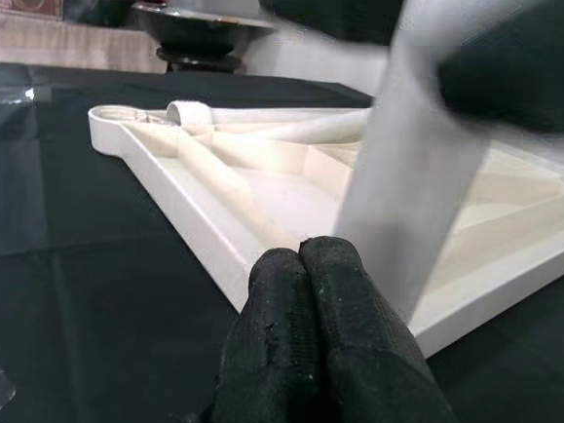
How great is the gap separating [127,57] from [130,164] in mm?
1002

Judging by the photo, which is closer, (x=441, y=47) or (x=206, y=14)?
(x=441, y=47)

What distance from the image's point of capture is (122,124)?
1.117 ft

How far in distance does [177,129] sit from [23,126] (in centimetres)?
15.6

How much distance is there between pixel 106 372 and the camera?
164 mm

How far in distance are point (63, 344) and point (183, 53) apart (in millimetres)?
977

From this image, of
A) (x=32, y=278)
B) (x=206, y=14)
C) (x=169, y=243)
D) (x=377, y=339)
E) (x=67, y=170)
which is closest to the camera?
(x=377, y=339)

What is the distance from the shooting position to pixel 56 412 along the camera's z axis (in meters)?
0.145

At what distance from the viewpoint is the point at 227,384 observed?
6.0 centimetres

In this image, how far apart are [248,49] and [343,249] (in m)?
1.157

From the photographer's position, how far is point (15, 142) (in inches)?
13.38

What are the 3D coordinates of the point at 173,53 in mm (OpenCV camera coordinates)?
(-278, -406, 1014)

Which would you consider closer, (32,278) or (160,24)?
(32,278)

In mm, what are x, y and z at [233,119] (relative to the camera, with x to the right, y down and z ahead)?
(-49, -91, 394)

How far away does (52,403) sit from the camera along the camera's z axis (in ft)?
0.486

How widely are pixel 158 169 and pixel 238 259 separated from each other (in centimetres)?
11.8

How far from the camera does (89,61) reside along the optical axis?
1.136 metres

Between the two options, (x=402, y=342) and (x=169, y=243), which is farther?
(x=169, y=243)

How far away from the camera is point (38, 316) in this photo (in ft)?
0.600

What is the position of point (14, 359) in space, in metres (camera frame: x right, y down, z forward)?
(-0.111, 0.061, 0.161)

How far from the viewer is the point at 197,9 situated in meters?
0.937

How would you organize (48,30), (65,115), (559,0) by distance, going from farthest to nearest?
(48,30) > (65,115) > (559,0)

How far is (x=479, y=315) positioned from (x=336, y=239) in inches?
6.54
